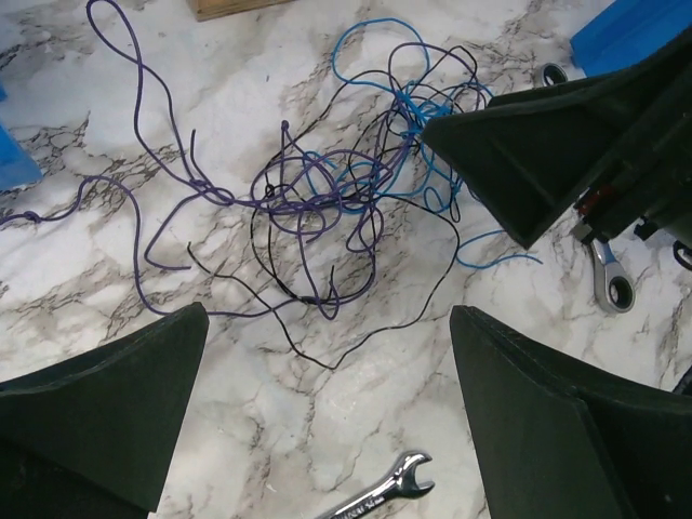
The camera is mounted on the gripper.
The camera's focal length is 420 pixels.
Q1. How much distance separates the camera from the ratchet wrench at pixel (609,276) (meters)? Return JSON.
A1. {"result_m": 0.361}

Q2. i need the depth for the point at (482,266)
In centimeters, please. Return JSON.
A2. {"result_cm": 33.1}

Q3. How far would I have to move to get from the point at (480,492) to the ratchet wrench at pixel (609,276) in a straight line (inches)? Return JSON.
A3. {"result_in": 8.3}

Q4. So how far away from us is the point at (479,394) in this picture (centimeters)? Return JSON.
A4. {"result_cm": 12.0}

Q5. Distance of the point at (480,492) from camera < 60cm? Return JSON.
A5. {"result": true}

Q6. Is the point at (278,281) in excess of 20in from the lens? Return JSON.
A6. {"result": false}

